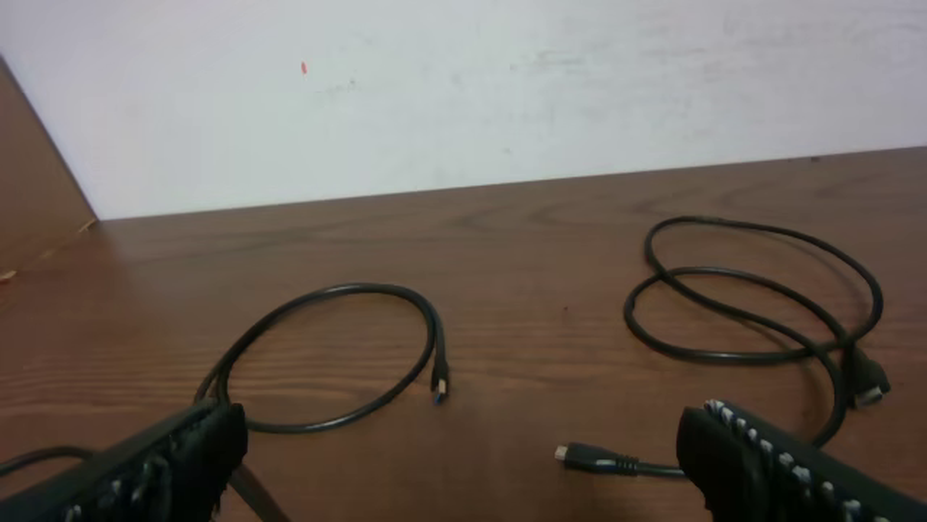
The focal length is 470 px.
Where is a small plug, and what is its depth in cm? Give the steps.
Pixel: (584, 457)
Edge pixels: (555, 451), (636, 468)
Span in pixels = √((636 − 555)² + (468 − 451)²) = 83 px
Physical span ≈ 4.5 cm
Distance = focal length × physical span ÷ span in pixels = 470 × 4.5 ÷ 83 = 25.5 cm
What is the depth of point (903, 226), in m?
0.438
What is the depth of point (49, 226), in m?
0.595
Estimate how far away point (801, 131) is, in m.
0.582
